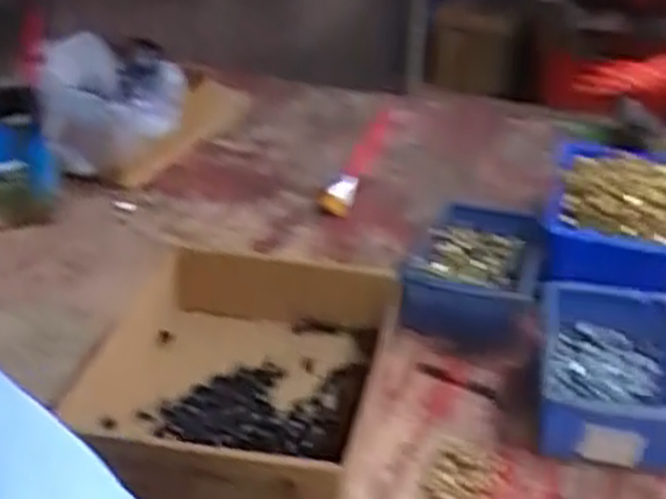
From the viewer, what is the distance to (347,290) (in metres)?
0.679

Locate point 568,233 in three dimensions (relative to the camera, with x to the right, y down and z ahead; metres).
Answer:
(0.191, -0.013, 0.729)

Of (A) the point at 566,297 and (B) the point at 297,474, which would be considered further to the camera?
(A) the point at 566,297

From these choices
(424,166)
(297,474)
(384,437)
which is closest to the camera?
(297,474)

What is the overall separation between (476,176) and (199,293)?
33.8cm

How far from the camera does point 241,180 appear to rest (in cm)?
93.9

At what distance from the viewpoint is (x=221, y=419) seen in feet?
1.925

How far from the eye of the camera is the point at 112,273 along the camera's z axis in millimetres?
757

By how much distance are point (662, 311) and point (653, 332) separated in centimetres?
1.6

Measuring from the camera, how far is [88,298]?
2.442 feet

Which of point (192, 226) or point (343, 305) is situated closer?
point (343, 305)

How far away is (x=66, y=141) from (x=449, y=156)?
39.4cm

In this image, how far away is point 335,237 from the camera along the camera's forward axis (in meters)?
0.866

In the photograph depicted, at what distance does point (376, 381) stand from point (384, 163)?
424 millimetres

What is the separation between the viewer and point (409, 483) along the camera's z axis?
55.4 cm

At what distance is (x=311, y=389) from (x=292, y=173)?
0.383 m

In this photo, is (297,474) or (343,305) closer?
(297,474)

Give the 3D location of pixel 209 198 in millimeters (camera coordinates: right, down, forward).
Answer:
(-124, -51, 906)

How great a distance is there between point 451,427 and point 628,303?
16.2 centimetres

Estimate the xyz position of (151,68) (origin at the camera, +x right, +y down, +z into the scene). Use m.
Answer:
(-0.197, -0.196, 0.983)

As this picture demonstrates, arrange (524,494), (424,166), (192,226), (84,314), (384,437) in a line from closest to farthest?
(524,494) < (384,437) < (84,314) < (192,226) < (424,166)

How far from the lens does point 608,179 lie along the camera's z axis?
29.67 inches

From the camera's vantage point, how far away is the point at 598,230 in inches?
28.74
